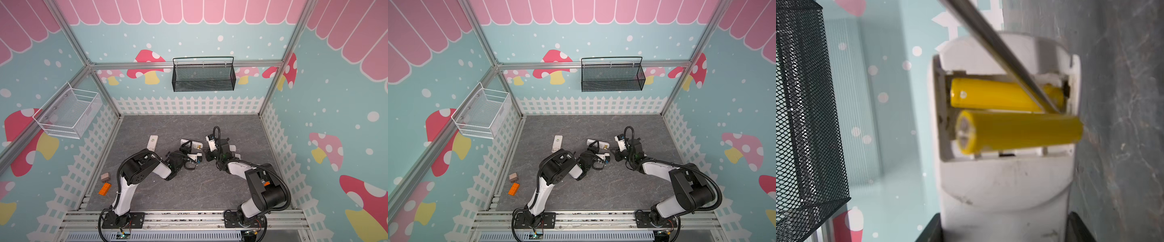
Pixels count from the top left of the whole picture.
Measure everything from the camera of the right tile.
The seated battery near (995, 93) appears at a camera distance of 0.07 m.
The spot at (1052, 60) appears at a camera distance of 0.07 m.
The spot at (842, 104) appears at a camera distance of 0.49 m.
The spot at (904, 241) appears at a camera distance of 0.50 m.
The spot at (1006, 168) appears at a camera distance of 0.07 m.
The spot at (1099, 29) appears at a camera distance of 0.09 m.
